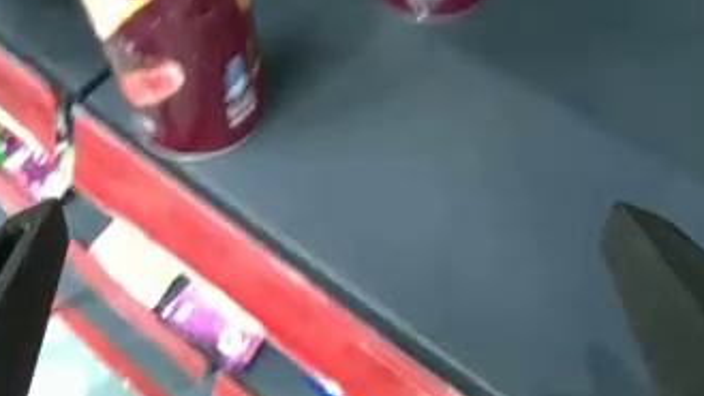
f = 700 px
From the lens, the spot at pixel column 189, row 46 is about 26.6 cm away.
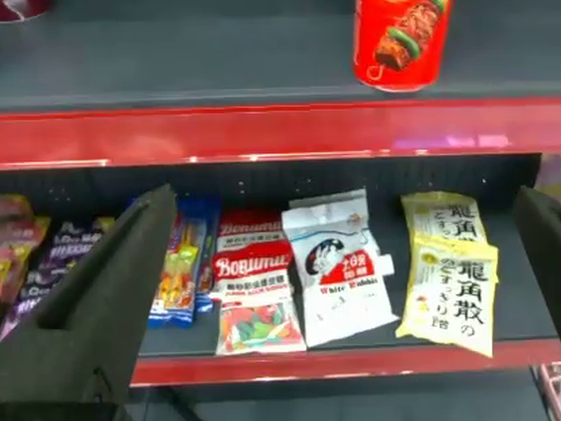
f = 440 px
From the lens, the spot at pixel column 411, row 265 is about 69.4 cm away.
